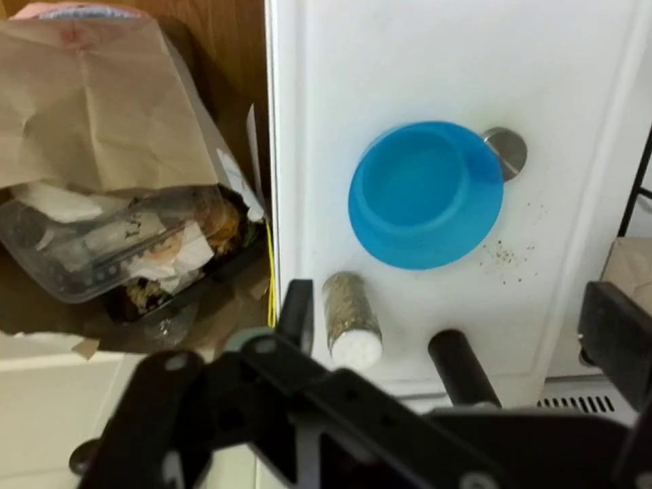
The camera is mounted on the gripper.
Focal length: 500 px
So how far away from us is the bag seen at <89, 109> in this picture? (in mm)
Maybe 518 mm.
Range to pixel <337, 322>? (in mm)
Looks like 386 mm.
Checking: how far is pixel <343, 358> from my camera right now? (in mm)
378 mm or so.
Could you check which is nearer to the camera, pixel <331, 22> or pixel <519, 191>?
The nearer one is pixel <331, 22>.
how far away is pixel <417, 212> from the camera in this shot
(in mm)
About 412 mm from the camera.
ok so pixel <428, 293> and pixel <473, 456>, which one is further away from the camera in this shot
It's pixel <428, 293>.
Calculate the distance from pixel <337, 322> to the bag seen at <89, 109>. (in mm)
About 343 mm apart.
